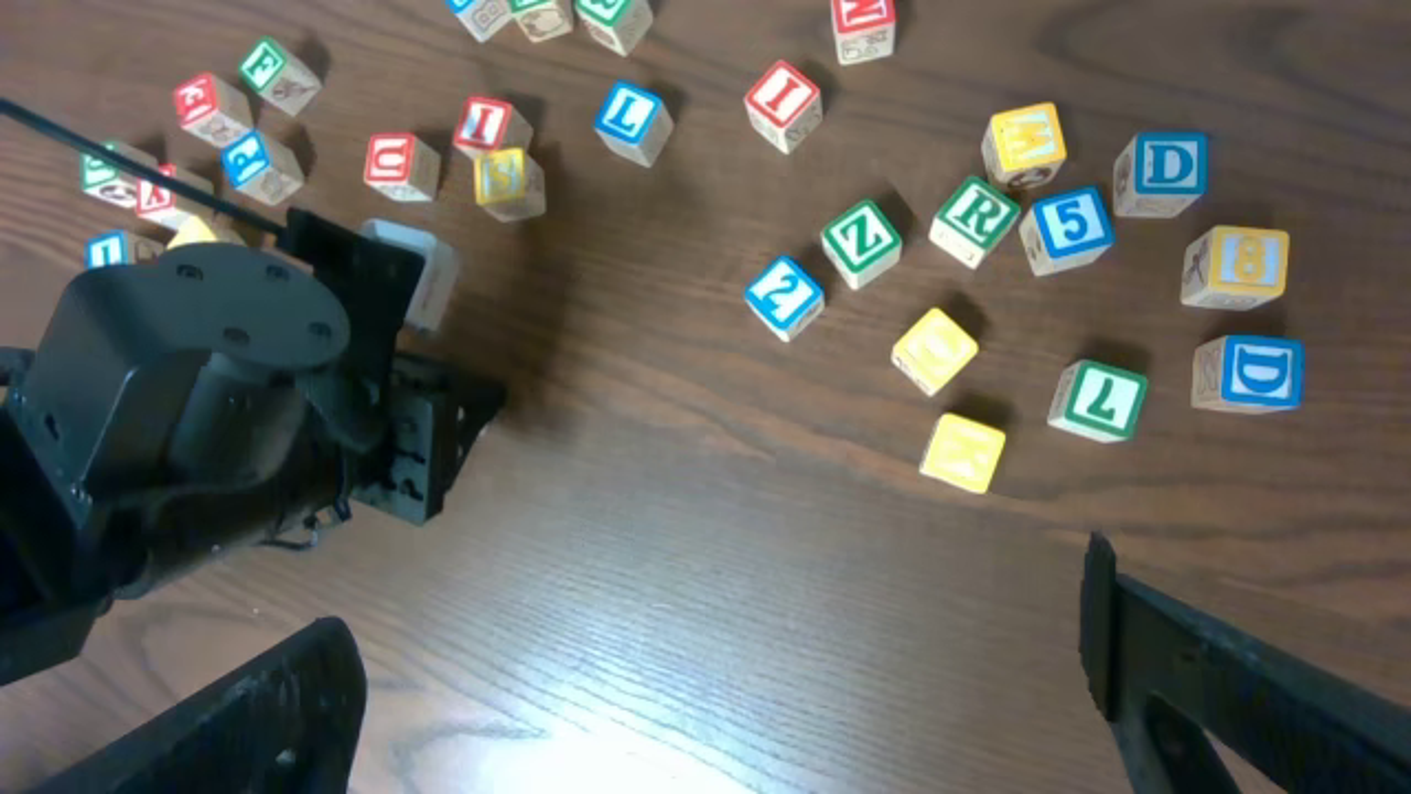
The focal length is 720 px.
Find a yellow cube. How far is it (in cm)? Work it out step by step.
Position in the image: (966, 444)
Edges: (932, 442), (996, 465)
Apparent span = sqrt((996 - 932)^2 + (465 - 442)^2) = 68 px
Actual span ≈ 3.1 cm
Depth = focal length * actual span / apparent span = 720 * 3.1 / 68 = 32.8 cm
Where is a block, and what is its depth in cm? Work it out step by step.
Position in the image: (1237, 256)
Edges: (1232, 310), (1238, 228)
Apparent span = sqrt((1238 - 1232)^2 + (310 - 228)^2) = 82 px
Actual span ≈ 3.7 cm
Depth = focal length * actual span / apparent span = 720 * 3.7 / 82 = 32.5 cm
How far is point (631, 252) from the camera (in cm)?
41.7
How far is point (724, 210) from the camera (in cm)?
40.8
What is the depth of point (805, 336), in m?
0.390
